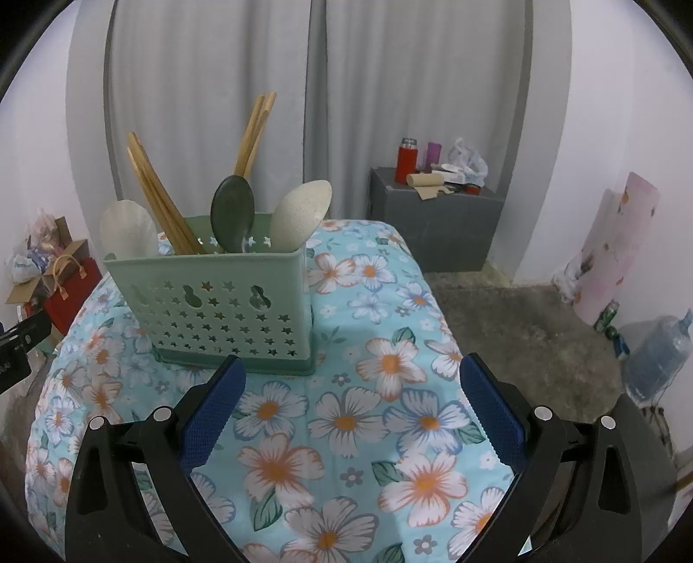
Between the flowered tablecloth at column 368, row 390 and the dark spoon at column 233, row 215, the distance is 17.9cm.
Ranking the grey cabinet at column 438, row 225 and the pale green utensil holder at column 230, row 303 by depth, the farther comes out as the grey cabinet.
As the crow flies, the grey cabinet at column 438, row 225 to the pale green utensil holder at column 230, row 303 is 98.2cm.
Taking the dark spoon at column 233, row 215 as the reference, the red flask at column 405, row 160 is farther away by 75.8cm.
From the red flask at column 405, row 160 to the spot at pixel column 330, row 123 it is 32.1cm.
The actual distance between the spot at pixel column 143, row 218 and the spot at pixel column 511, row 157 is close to 149.0cm.
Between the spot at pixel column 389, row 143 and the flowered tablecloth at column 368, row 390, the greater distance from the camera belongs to the spot at pixel column 389, row 143.
